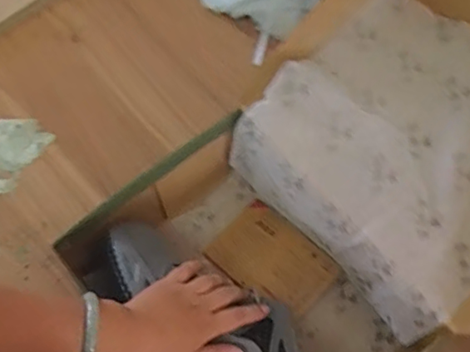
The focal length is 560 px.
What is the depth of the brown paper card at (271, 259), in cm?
68.1
